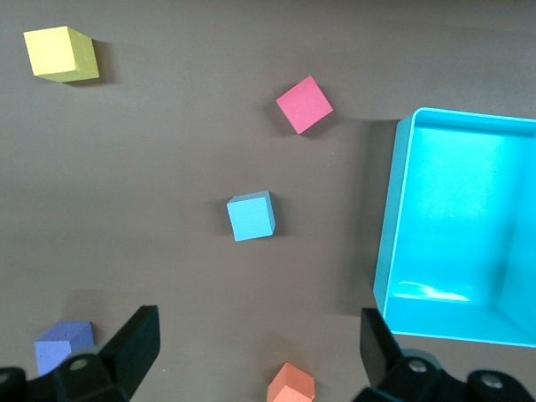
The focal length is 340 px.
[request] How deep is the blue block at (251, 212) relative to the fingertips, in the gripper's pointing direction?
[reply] 13.6 inches
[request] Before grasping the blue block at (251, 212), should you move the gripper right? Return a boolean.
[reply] False
